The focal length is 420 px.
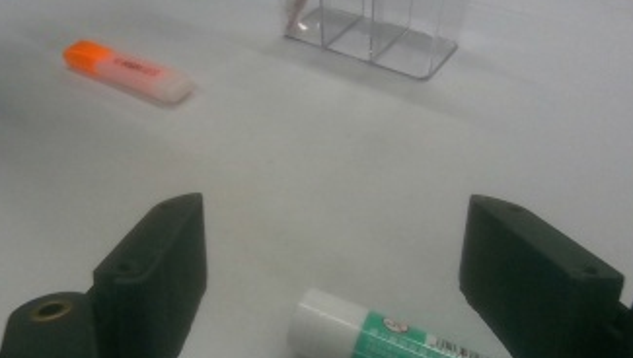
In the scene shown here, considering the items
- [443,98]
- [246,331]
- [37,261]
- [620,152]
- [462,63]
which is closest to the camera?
[246,331]

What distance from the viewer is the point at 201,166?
24.7 centimetres

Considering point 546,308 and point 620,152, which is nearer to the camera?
point 546,308

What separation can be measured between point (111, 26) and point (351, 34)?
0.221 metres

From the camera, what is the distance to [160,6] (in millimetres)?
393

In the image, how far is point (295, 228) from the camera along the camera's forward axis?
21.4 centimetres

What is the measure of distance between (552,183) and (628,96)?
10.2 cm

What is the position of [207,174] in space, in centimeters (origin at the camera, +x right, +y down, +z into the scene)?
(-6.3, -0.3, 24.3)

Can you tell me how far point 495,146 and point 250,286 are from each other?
0.525 feet

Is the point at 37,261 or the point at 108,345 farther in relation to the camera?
the point at 37,261

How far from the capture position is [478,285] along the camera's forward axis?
0.095m

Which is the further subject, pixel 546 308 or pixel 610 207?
pixel 610 207

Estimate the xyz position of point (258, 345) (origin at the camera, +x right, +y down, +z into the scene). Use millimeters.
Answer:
(-25, 70, 174)

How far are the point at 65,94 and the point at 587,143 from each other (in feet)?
1.135

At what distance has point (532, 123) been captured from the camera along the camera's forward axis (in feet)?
0.859

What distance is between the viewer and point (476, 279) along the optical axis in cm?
9.6

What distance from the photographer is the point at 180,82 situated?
290 millimetres

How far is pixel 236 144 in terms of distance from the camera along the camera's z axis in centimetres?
25.9

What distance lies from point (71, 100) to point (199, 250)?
0.878ft

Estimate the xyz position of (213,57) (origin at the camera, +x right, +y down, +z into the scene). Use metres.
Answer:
(-0.081, -0.095, 0.328)

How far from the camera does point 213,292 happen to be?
0.191m

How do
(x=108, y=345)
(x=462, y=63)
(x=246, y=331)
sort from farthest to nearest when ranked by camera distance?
(x=462, y=63) > (x=246, y=331) > (x=108, y=345)

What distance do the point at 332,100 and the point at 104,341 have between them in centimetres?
24.0
